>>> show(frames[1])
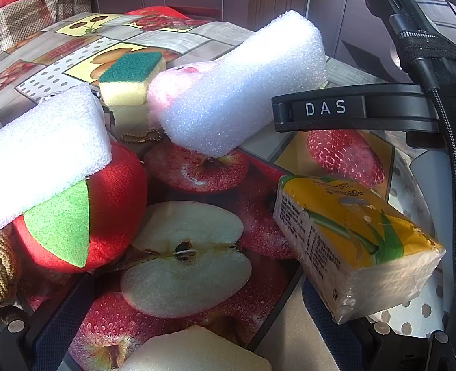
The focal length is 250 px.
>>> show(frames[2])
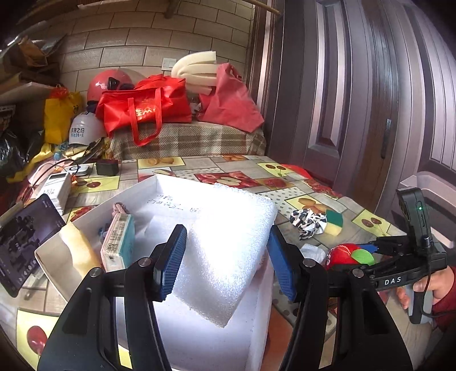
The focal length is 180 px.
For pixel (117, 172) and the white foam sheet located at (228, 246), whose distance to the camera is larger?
Pixel (117, 172)
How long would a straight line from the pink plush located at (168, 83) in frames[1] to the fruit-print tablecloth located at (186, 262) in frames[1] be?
Approximately 10.3cm
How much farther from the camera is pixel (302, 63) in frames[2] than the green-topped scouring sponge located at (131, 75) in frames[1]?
60.2cm
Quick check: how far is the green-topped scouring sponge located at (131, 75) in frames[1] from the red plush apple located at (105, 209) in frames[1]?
Approximately 13.9cm
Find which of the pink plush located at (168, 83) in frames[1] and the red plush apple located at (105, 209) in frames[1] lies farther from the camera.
The pink plush
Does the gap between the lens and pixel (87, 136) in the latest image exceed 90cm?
No
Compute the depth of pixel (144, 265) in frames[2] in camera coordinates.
Approximately 7.1cm
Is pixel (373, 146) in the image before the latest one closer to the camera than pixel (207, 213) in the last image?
No
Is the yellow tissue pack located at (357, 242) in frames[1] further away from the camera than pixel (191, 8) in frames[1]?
No
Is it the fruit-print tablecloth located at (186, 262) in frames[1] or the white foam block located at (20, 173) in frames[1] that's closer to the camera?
The white foam block
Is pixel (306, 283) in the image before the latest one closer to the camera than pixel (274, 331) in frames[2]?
Yes
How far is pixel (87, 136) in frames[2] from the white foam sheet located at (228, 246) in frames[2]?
Approximately 81.7cm
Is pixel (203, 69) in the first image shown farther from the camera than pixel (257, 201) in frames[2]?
Yes
